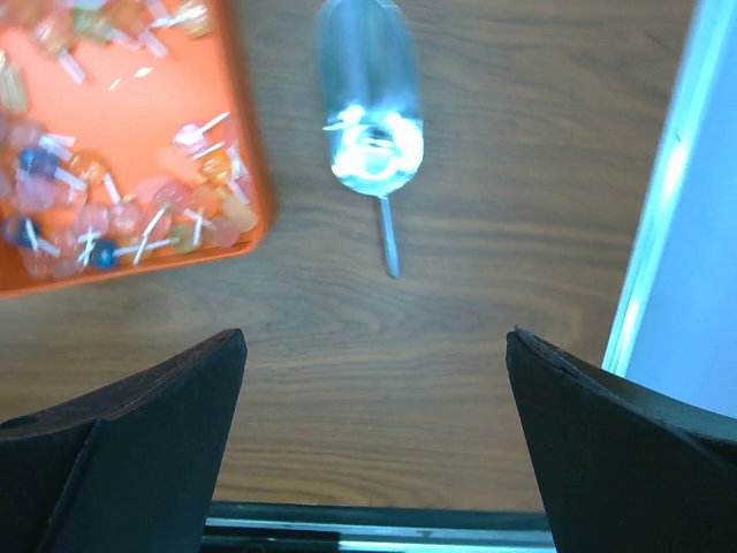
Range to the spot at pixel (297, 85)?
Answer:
30.7 centimeters.
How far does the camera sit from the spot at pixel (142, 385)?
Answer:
9.5 centimeters.
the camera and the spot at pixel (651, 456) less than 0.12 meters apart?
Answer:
Yep.
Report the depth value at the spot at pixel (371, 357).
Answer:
36.7 centimeters.
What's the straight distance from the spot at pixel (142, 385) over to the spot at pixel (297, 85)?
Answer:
26.4 centimeters.
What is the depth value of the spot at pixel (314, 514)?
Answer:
42.5 centimeters.
